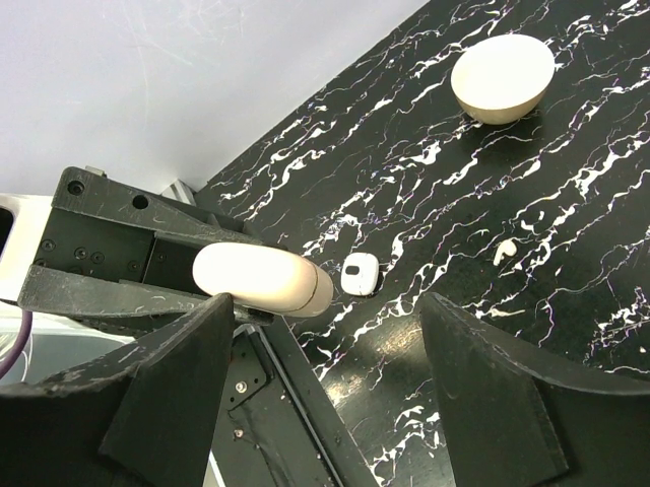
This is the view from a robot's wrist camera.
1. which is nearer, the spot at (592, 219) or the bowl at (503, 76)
It's the spot at (592, 219).
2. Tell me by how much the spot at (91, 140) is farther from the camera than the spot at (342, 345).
10.1 cm farther.
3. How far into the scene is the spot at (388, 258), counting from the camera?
Depth: 50.7 cm.
